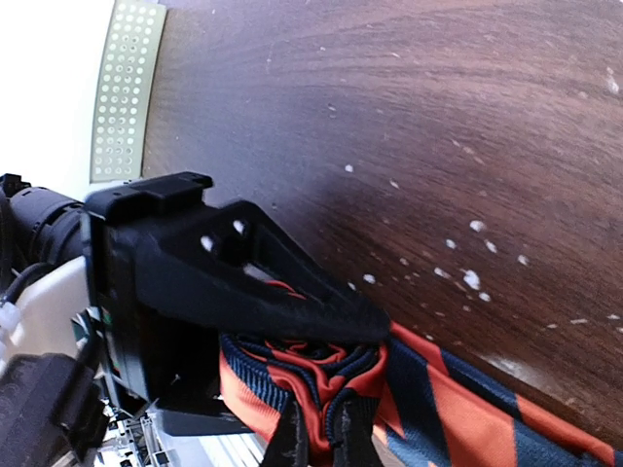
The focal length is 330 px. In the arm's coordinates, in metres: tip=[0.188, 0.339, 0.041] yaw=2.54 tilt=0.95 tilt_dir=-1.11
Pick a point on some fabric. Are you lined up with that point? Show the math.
Fabric: pixel (444, 415)
Where the gripper would land, going straight down: (388, 377)
Gap right in the image ≈ 0.030 m
Gap up in the image ≈ -0.001 m
Image right, in the arm's axes = (cos(yaw), sin(yaw)) = (cos(2.54), sin(2.54)) = (-0.824, 0.566)
Image up, in the arm's axes = (-sin(yaw), cos(yaw)) = (-0.566, -0.824)
Move = gap right × image right + gap up × image up = 0.030 × (-0.824, 0.566) + (-0.001) × (-0.566, -0.824) = (-0.024, 0.018) m
Goal = tip + move = (0.188, 0.339) + (-0.024, 0.018) = (0.164, 0.357) m
Distance to move = √((-0.024)² + 0.018²) = 0.030 m
Lined up (within 0.02 m)? 0.030 ≥ 0.02, so no
